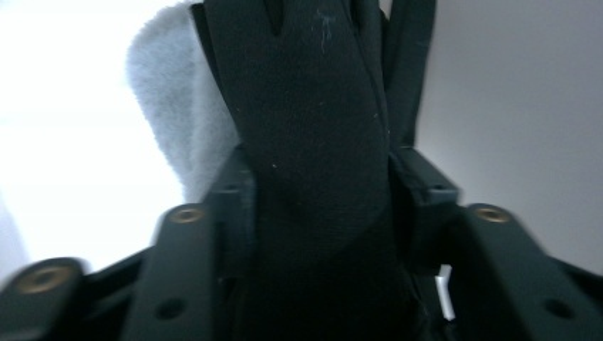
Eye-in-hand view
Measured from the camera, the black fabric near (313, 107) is 8.8 cm away.
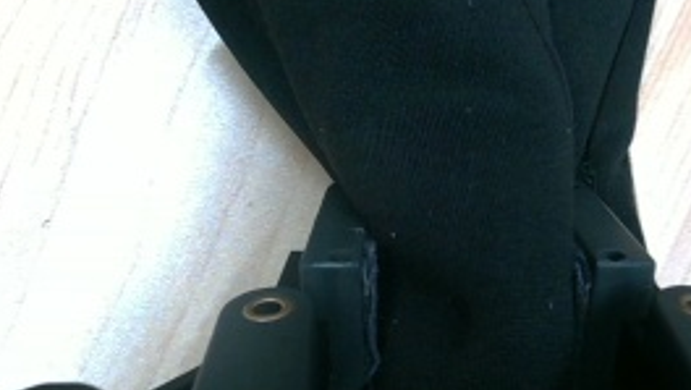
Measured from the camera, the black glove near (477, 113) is 8.1 cm away.
